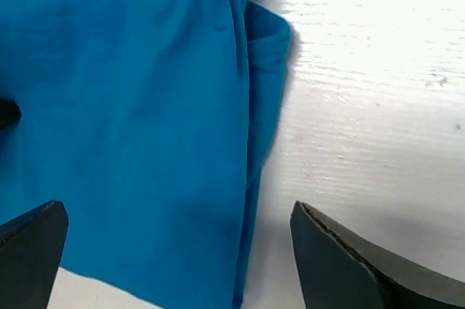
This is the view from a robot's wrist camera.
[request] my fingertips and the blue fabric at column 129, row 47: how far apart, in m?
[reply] 0.144 meters
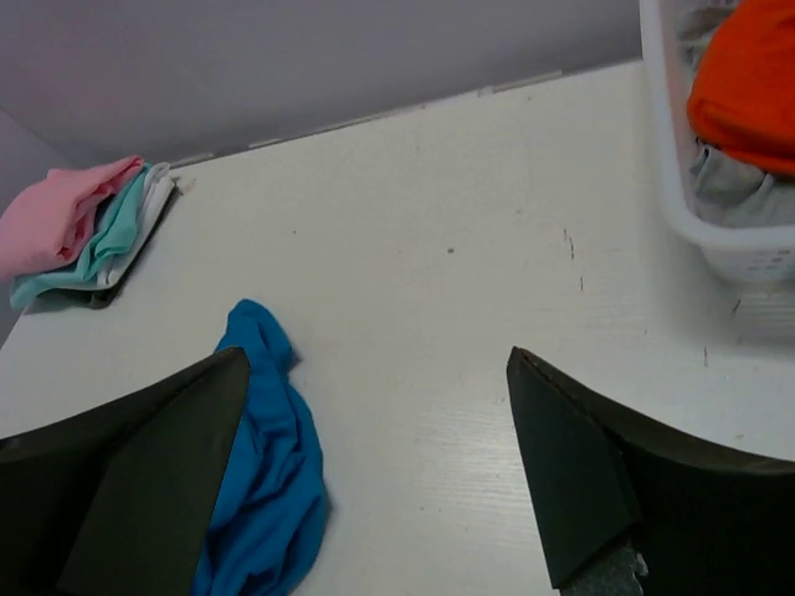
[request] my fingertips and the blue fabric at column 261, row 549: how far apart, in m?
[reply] 0.273 meters
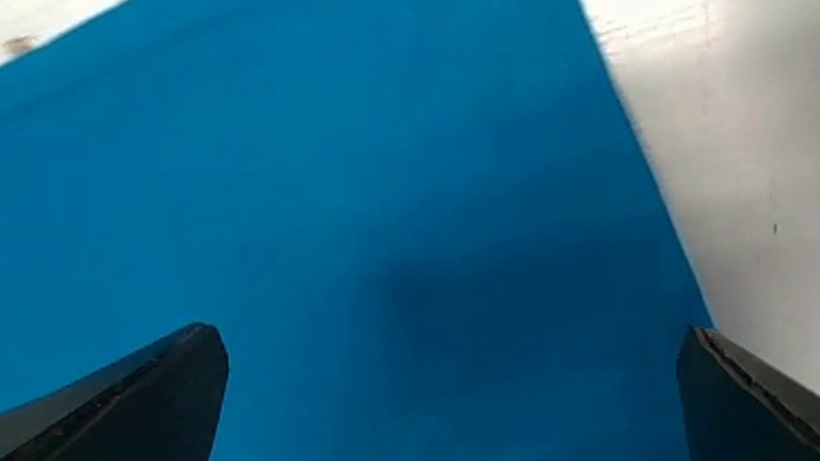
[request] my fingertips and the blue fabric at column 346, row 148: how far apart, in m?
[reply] 0.074 meters
